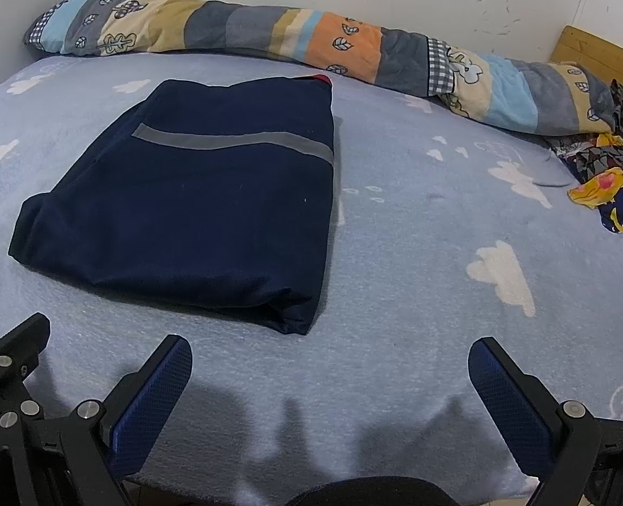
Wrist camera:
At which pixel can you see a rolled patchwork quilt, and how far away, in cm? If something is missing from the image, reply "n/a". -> x=267, y=27, 62.8 centimeters
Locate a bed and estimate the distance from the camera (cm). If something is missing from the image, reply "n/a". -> x=429, y=250, 31.5 centimeters
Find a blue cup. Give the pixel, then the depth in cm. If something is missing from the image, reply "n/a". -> n/a
